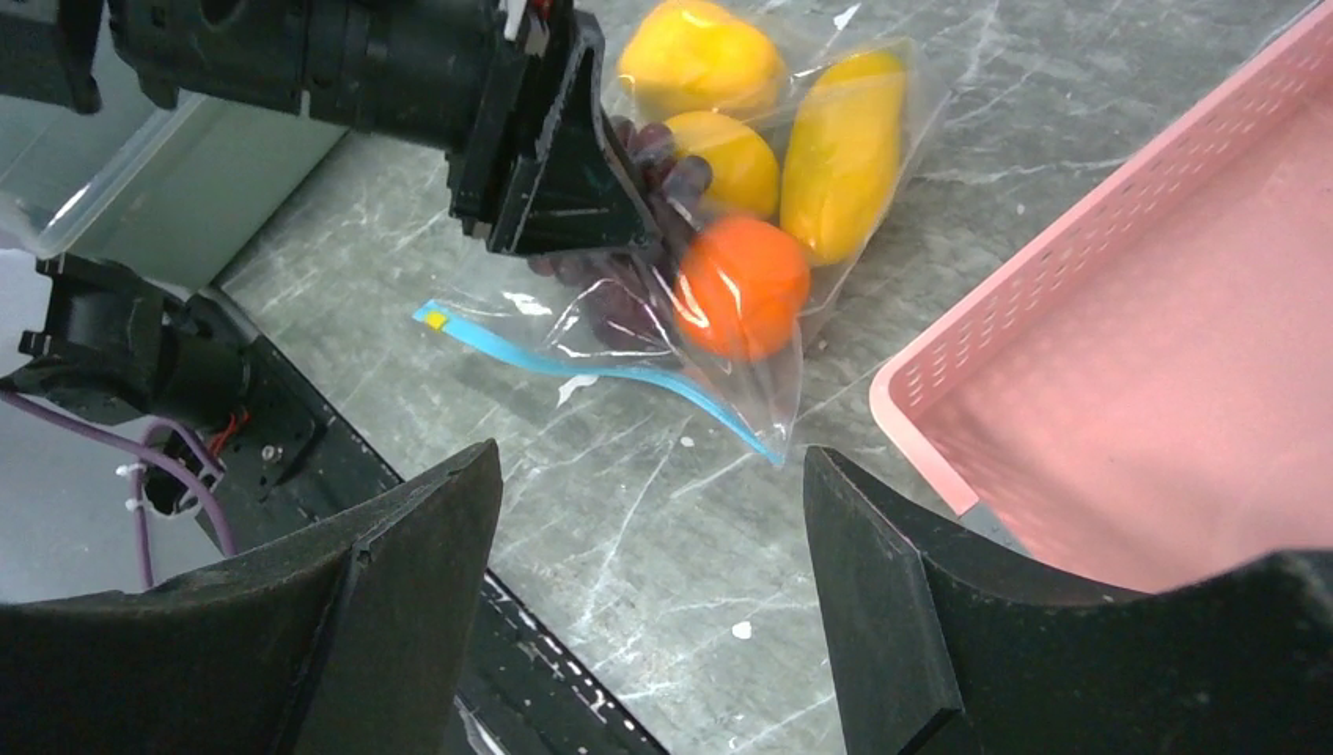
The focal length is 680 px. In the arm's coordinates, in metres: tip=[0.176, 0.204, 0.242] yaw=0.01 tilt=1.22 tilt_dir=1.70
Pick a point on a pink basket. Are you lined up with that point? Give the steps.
Pink basket: at (1108, 400)
Where the gripper would land if it went straight down: (816, 547)
Gap right in the picture ≈ 0.148 m
Gap up in the picture ≈ 0.065 m
Picture right, in the arm's axes = (cos(yaw), sin(yaw)) = (cos(0.01), sin(0.01)) = (1.000, 0.010)
Picture up, in the arm's axes = (-sin(yaw), cos(yaw)) = (-0.010, 1.000)
Move = gap right · picture right + gap up · picture up = 0.148 · (1.000, 0.010) + 0.065 · (-0.010, 1.000) = (0.147, 0.066) m
Target = tip + move = (0.176, 0.204) + (0.147, 0.066) = (0.323, 0.270) m
Length of the move = √(0.147² + 0.066²) = 0.161 m
Lined up (within 0.02 m)? 0.161 ≥ 0.02, so no
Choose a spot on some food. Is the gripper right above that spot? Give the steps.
Food: at (840, 172)
Where the gripper would land if it went straight down: (816, 547)
Gap right in the picture ≈ 0.033 m
Gap up in the picture ≈ 0.187 m
Picture right, in the arm's axes = (cos(yaw), sin(yaw)) = (cos(0.01), sin(0.01)) = (1.000, 0.010)
Picture up, in the arm's axes = (-sin(yaw), cos(yaw)) = (-0.010, 1.000)
Move = gap right · picture right + gap up · picture up = 0.033 · (1.000, 0.010) + 0.187 · (-0.010, 1.000) = (0.031, 0.187) m
Target = tip + move = (0.176, 0.204) + (0.031, 0.187) = (0.207, 0.391) m
Length of the move = √(0.031² + 0.187²) = 0.190 m
Lined up (within 0.02 m)? 0.190 ≥ 0.02, so no
